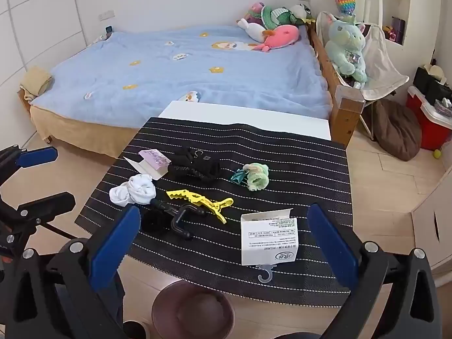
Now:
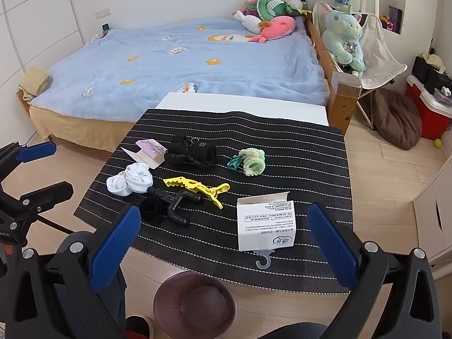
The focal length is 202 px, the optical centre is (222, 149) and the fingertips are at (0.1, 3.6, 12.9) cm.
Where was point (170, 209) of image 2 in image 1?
[173, 222]
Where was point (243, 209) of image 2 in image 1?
[247, 225]
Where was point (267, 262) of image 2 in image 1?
[269, 276]
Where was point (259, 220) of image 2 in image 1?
[263, 237]
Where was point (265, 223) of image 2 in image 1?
[268, 239]
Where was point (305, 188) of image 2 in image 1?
[308, 204]
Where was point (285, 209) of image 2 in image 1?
[288, 226]
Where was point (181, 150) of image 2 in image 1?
[184, 162]
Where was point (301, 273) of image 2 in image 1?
[301, 287]
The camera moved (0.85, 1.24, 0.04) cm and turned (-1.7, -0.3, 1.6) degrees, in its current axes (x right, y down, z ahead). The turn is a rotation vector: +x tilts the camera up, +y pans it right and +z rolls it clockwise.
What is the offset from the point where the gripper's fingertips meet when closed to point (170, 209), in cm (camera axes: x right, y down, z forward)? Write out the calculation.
In image 1: (173, 222)
Lens distortion: small
With the camera's turn undone = (173, 222) rotated by (1.7, 0.3, -1.6) degrees = (177, 217)
Parallax in y = 217 − 209 = 8 px, too small to triangulate
Estimated depth ≈ 25.7 cm
Right of the camera ≈ -7.0 cm
Down from the camera ≈ 8.2 cm
Offset = (right, down, depth) − fingertips = (-7.0, 8.2, 25.7) − (0.1, 3.6, 12.9) = (-7.1, 4.6, 12.8) cm
Between the fingers? no
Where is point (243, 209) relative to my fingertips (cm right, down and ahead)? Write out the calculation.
In image 1: (247, 225)
Lens distortion: small
With the camera's turn undone = (247, 225) rotated by (1.7, 0.3, -1.6) degrees = (250, 218)
Parallax in y = 218 − 209 = 9 px, too small to triangulate
Estimated depth ≈ 21.4 cm
Right of the camera ≈ 2.3 cm
Down from the camera ≈ 6.6 cm
Offset = (right, down, depth) − fingertips = (2.3, 6.6, 21.4) − (0.1, 3.6, 12.9) = (2.2, 3.0, 8.5) cm
Between the fingers? no
